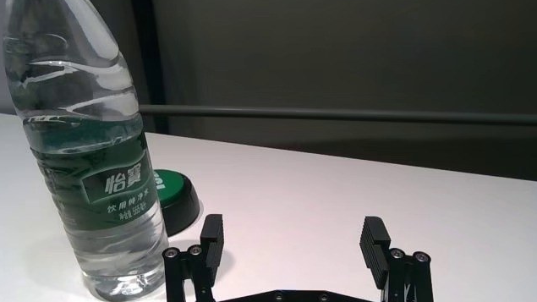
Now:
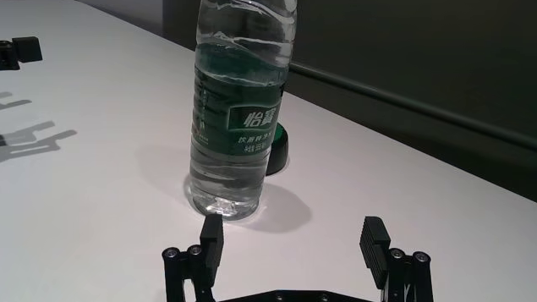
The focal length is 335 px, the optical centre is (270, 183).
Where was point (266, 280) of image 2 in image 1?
out of view
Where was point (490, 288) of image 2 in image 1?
[452, 268]
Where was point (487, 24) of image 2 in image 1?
[370, 20]
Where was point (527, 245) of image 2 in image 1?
[474, 211]
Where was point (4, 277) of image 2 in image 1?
out of view
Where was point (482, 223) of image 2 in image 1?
[427, 204]
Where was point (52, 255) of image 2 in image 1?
out of view
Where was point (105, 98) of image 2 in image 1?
out of view
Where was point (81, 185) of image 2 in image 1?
out of view
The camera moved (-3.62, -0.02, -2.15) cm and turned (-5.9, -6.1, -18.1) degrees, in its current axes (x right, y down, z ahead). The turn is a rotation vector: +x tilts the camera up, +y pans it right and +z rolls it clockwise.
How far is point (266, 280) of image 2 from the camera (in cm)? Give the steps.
In image 1: out of view, so can't triangulate
Depth by eye ~ 23.8 cm
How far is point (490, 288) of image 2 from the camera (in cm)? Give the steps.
In image 1: (452, 268)
Lens distortion: small
Corrected for the turn = (452, 268) rotated by (5.9, 6.1, 18.1) degrees = (462, 296)
Parallax in x = 462 - 490 = -28 px
Pixels from centre = 462 - 270 = 192 px
Depth = (focal length * move right - pixels from centre * move ahead) / parallax = (335 * (-3.62) - 192 * (-2.15)) / (-28) = (-1212.7 - (-412.8)) / (-28) = -799.9 / (-28) = 28.6 cm
